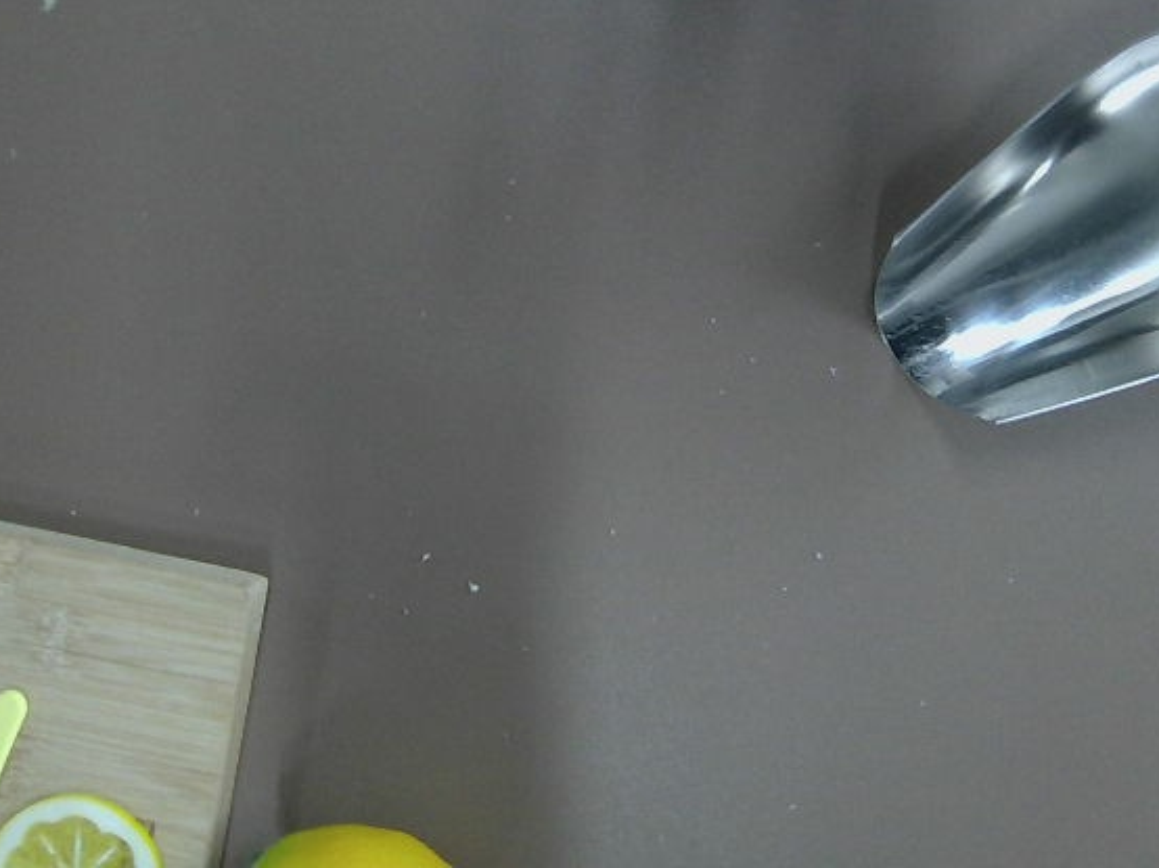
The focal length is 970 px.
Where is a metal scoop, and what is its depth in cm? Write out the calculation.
Location: (1093, 262)
Endpoints: (1053, 103), (1138, 381)
Apparent size = √((1138 - 1053)² + (381 - 103)²) = 291 px
Actual size ≈ 9.1 cm
Distance = focal length × actual size / apparent size = 970 × 9.1 / 291 = 30.3 cm
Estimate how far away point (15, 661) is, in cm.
32.0
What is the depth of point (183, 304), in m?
0.33
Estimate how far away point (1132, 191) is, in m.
0.30
